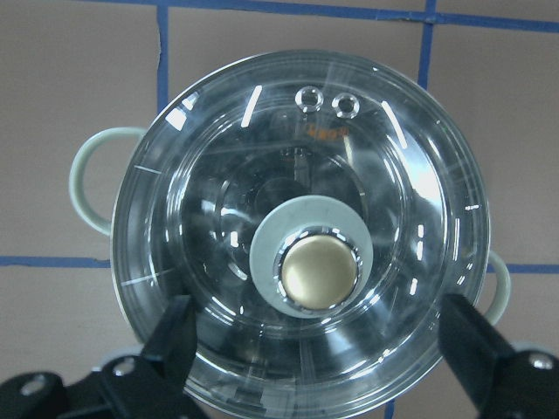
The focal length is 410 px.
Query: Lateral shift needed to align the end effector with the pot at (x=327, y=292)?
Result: Right 0.7 cm
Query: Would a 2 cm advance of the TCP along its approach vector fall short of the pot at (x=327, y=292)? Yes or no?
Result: Yes
